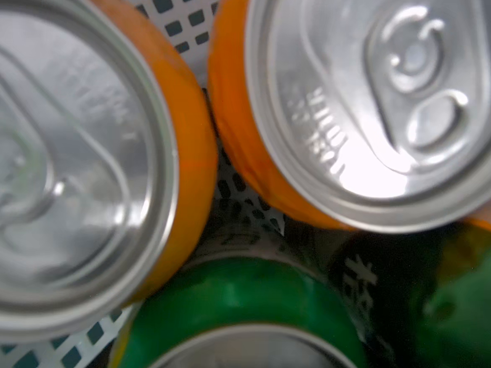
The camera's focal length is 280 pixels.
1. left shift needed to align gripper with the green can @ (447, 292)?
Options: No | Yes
No
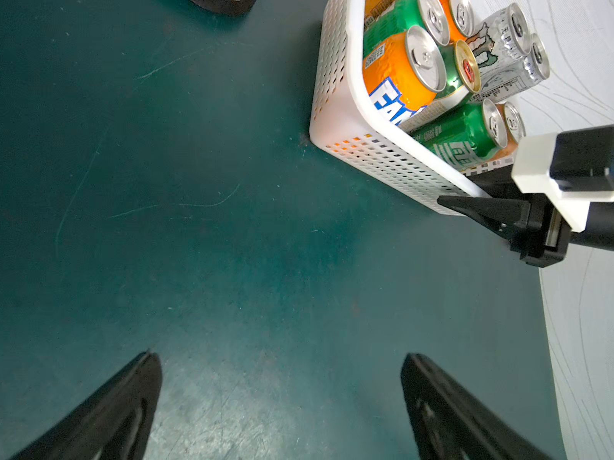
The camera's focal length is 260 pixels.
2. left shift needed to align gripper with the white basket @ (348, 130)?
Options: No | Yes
No
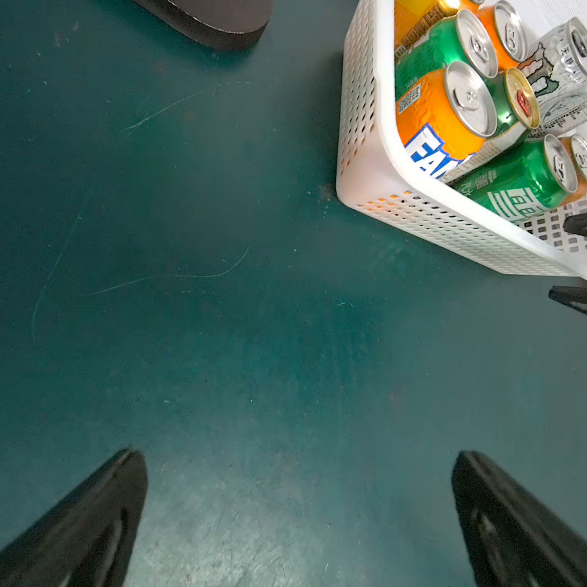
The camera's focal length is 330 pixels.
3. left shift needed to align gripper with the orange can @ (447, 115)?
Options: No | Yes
No
